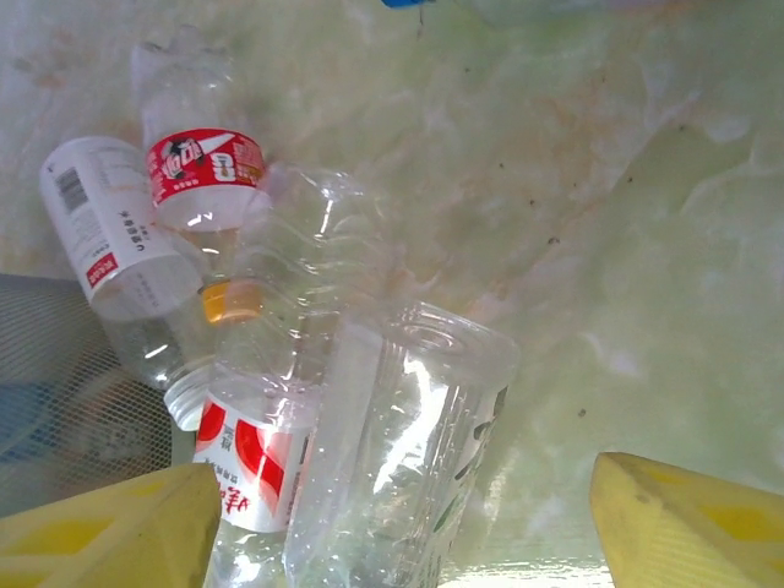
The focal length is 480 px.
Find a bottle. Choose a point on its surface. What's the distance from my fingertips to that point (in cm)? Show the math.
Where the fingertips would meet: at (404, 481), depth ≈ 9.3 cm
Bottle: at (140, 287), depth ≈ 26.2 cm
Forward = object depth − fingertip depth = 26.2 − 9.3 = 16.9 cm
Right of the fingertips ≈ -14.3 cm
Down from the fingertips ≈ -4.1 cm
Straight-line distance = √(forward² + right² + down²) = √(16.9² + (-14.3)² + (-4.1)²) = 22.5 cm
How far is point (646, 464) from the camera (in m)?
0.083
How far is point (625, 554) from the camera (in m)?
0.081
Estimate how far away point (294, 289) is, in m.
0.208
